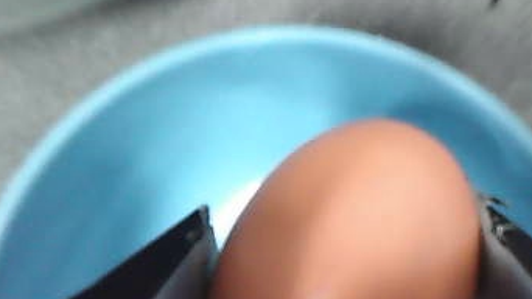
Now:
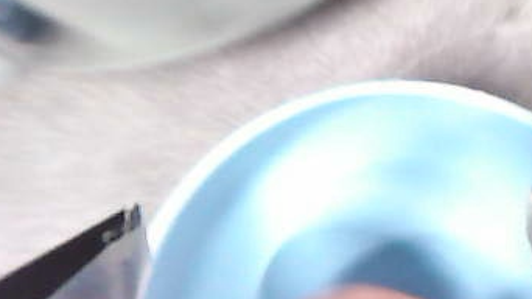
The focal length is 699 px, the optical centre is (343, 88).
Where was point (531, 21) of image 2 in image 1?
out of view
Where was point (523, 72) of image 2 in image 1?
[431, 20]
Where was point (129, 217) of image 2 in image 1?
on the gripper
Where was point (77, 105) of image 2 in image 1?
out of view
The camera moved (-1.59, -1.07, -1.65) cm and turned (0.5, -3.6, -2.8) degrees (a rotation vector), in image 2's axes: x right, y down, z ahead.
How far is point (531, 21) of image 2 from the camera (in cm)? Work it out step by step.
Same point in image 1: out of view, so can't triangulate
Depth by eye ≈ 20.7 cm
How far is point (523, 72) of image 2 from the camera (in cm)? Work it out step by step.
Same point in image 1: (431, 20)
Lens distortion: small
Corrected for the turn = (431, 20) rotated by (-0.5, 3.6, 2.8) degrees = (479, 31)
Parallax in x = 479 − 523 = -44 px
Pixels from centre = 479 − 343 = 136 px
Depth = (focal length × move right − pixels from centre × move ahead) ÷ parallax = (699 × (-1.59) − 136 × (-1.65)) ÷ (-44) = (-1111.41 − (-224.4)) ÷ (-44) = -887.01 ÷ (-44) = 20.2 cm
